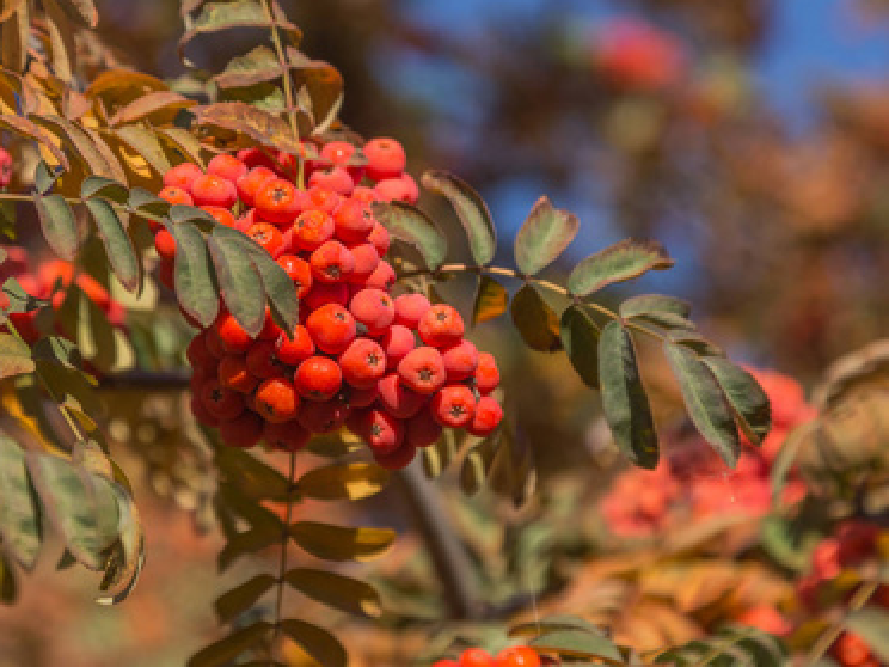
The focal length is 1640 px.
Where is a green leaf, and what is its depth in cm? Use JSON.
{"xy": [627, 398], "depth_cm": 33.0}
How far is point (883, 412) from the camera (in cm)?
42.6
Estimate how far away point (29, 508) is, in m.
0.273
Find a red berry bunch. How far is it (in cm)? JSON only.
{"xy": [335, 314], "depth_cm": 30.9}
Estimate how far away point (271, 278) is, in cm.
29.5
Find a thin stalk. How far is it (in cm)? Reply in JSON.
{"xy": [283, 553], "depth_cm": 37.6}
